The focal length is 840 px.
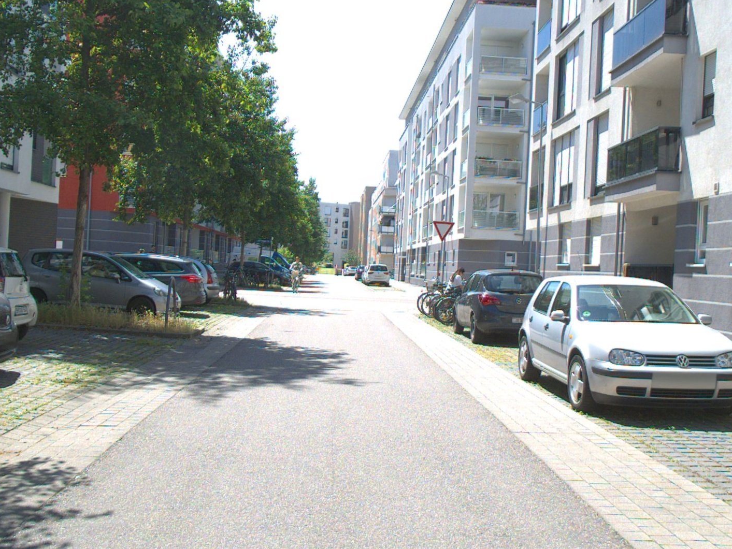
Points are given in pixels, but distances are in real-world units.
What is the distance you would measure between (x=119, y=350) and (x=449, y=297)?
10801 millimetres

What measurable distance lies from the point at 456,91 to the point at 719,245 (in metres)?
38.9

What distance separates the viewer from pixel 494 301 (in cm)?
1676

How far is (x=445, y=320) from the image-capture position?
22.4 meters

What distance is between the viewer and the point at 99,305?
19.0m

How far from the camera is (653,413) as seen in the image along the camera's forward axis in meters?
8.92

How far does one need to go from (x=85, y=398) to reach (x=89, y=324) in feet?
26.1

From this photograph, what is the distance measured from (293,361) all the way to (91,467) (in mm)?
6980

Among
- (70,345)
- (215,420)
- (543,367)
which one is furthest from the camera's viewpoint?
(70,345)

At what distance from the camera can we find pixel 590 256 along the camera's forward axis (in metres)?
24.9

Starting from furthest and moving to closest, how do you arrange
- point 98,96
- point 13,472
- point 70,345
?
point 98,96 → point 70,345 → point 13,472

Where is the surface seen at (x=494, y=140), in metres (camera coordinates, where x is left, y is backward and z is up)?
(-7.76, -50.35, 7.71)

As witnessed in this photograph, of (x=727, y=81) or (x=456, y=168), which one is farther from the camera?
(x=456, y=168)

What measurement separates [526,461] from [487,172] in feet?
138

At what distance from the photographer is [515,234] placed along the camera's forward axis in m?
47.7

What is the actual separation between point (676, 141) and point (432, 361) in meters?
11.2

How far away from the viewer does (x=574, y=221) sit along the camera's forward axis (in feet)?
86.1

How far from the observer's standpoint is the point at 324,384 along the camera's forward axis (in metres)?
10.6

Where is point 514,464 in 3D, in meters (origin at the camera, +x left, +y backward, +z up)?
(-1.13, -6.40, -1.38)

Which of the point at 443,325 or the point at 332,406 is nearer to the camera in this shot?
the point at 332,406

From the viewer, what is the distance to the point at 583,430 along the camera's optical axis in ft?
26.0

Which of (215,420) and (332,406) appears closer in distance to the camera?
(215,420)

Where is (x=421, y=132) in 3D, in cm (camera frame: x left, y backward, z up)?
(-489, -7352, 1193)
